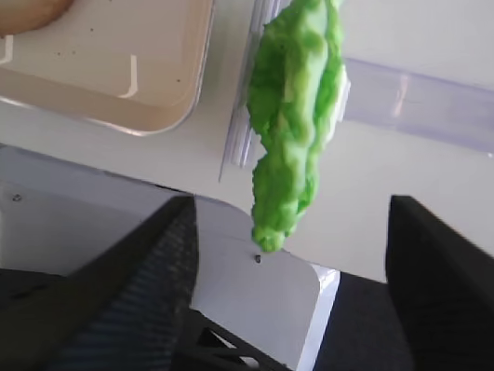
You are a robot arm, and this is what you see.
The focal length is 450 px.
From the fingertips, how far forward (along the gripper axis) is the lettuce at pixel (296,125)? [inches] The lettuce at pixel (296,125) is 0.7 in ahead.
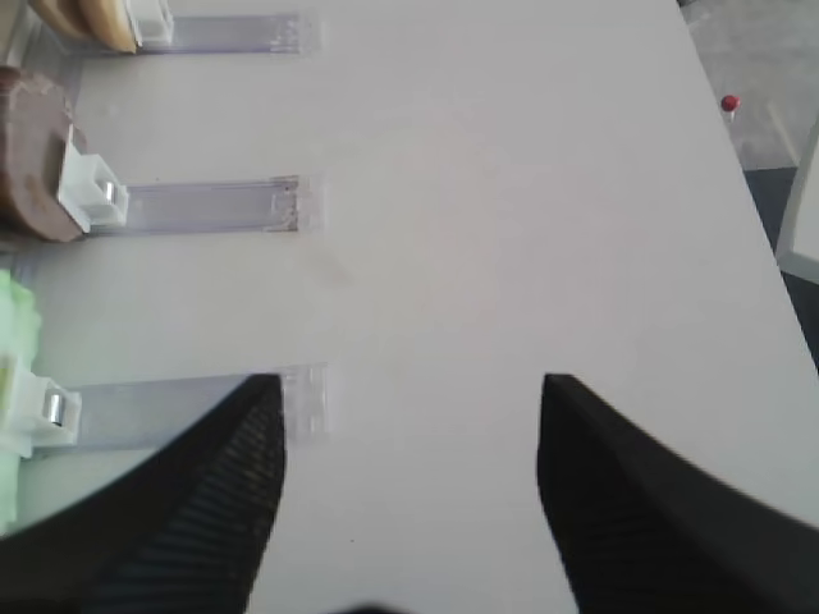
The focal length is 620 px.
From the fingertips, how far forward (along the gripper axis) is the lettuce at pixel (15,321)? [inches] The lettuce at pixel (15,321) is 6.4 in ahead.
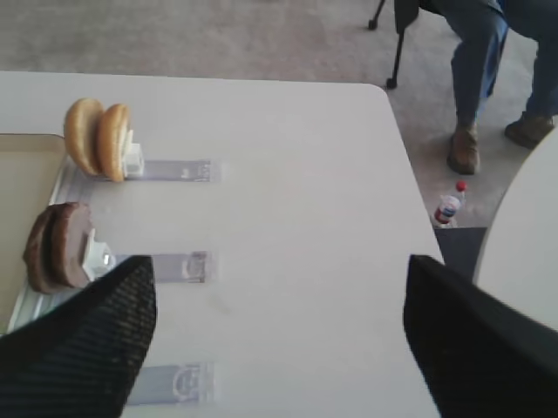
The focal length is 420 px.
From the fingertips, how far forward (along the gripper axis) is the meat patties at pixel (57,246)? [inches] The meat patties at pixel (57,246) is 9.7 in ahead.
